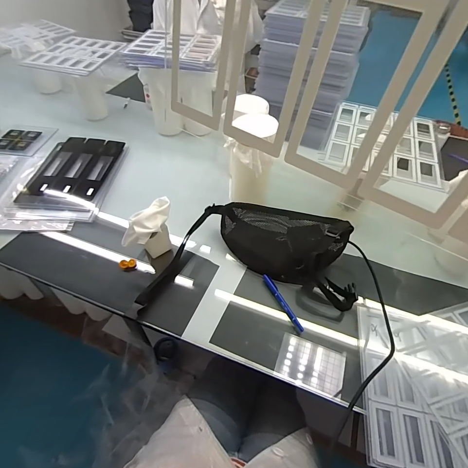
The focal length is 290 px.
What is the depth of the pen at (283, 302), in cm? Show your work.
Edge pixels: (263, 275), (302, 332)
Actual size parallel to the image plane ≈ 14.3 cm
Size in the image = sqrt((302 - 263)^2 + (332 - 275)^2) = 69 px
Distance = focal length * actual size / size in the image = 290 * 14.3 / 69 = 60.1 cm
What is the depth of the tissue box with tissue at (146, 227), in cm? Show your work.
Edge pixels: (156, 199), (155, 258)
Actual size parallel to the image plane ≈ 12.8 cm
Size in the image = sqrt((156 - 155)^2 + (258 - 199)^2) = 59 px
Distance = focal length * actual size / size in the image = 290 * 12.8 / 59 = 62.9 cm
